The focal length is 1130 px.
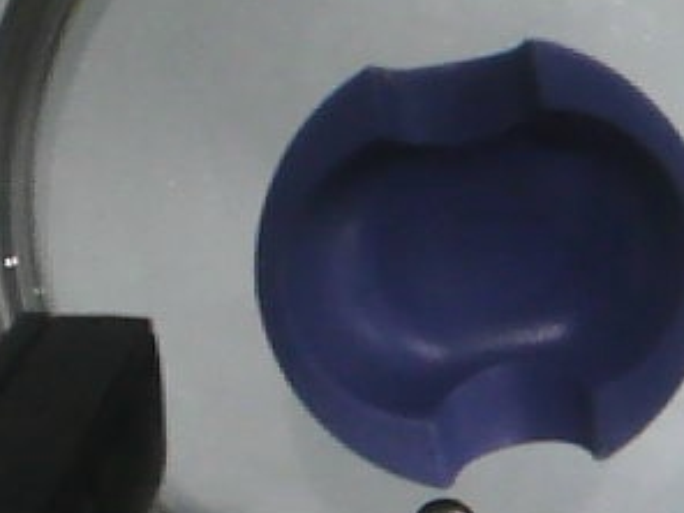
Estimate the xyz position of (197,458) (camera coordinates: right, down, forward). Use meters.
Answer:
(-0.026, 0.037, 0.222)

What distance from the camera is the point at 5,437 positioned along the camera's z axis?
0.089 meters

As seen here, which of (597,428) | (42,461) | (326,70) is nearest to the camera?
(42,461)

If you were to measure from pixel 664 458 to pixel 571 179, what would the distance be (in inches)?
3.21

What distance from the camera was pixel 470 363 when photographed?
15.8 cm

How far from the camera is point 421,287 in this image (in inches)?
6.25

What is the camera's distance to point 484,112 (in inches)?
5.91

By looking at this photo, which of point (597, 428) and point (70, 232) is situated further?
point (70, 232)

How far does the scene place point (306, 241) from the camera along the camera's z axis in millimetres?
155

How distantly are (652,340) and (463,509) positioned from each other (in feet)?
0.211

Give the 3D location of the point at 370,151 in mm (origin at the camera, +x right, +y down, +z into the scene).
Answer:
(4, -14, 153)

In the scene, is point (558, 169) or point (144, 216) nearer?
point (558, 169)

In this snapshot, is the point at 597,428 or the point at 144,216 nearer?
the point at 597,428

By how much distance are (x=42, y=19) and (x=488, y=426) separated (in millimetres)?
112

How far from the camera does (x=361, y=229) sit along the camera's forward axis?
0.157 metres

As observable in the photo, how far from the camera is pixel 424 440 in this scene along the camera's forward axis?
0.155 m

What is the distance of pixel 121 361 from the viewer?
0.097 m

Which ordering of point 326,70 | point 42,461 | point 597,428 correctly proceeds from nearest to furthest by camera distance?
point 42,461, point 597,428, point 326,70

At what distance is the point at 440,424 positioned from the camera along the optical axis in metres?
0.156

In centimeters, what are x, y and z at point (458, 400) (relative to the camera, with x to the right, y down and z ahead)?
(1.6, 2.0, 15.7)

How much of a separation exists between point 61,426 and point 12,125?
13.4 centimetres

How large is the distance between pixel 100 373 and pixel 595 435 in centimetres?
7.9

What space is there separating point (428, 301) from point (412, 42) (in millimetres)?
65
